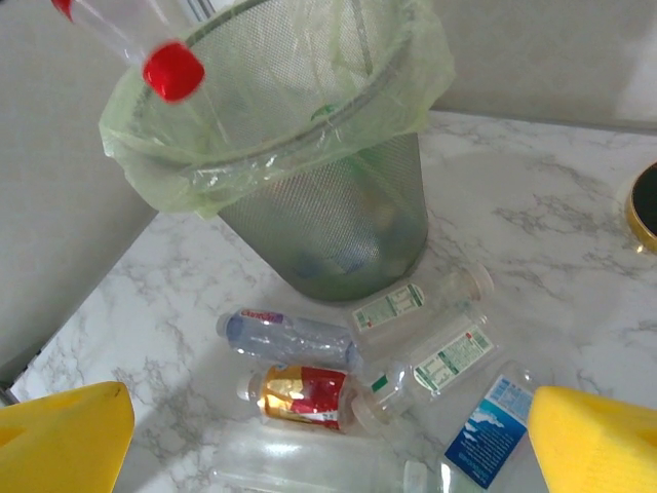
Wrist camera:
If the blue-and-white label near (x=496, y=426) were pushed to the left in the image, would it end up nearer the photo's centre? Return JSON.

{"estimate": "yes"}

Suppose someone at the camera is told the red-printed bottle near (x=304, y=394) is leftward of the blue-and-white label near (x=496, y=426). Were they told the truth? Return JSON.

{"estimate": "yes"}

